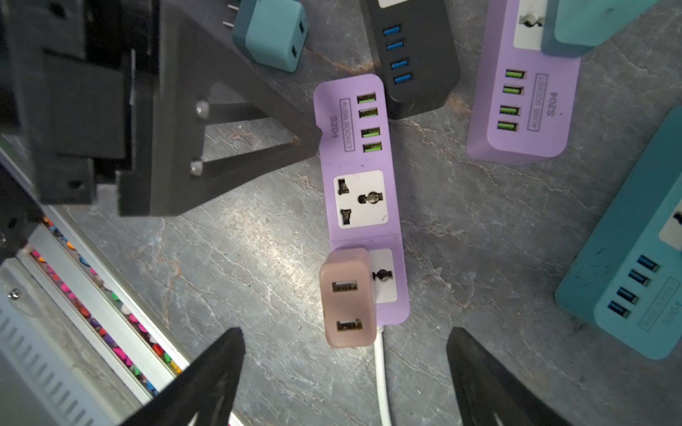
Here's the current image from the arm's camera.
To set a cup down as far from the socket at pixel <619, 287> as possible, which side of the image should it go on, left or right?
left

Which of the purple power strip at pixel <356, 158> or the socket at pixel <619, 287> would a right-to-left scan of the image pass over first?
the socket

